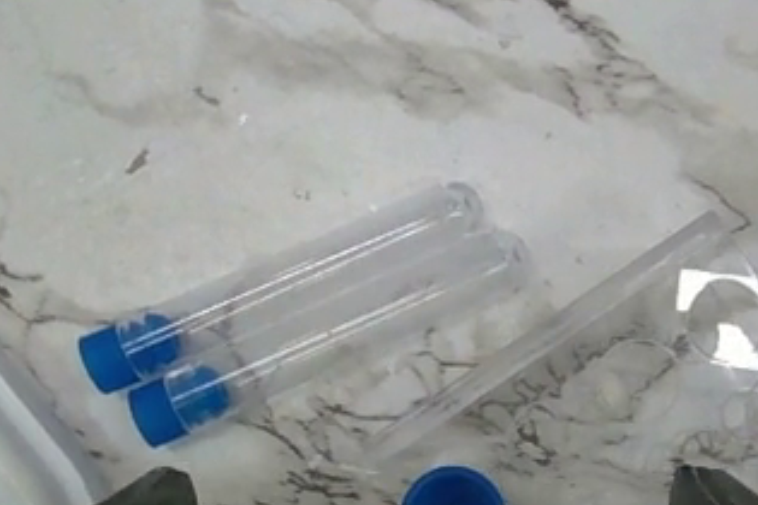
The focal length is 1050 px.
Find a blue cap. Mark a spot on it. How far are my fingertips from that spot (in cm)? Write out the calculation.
Where the fingertips would meet: pixel (437, 493), depth ≈ 14.9 cm
Blue cap: pixel (169, 414), depth ≈ 20.1 cm
Ahead = object depth − fingertip depth = 20.1 − 14.9 = 5.2 cm
Right of the fingertips ≈ -5.4 cm
Down from the fingertips ≈ -0.8 cm
Straight-line distance = √(ahead² + right² + down²) = √(5.2² + (-5.4)² + (-0.8)²) = 7.5 cm
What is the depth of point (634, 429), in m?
0.215
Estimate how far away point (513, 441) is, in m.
0.215
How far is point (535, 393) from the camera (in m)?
0.215
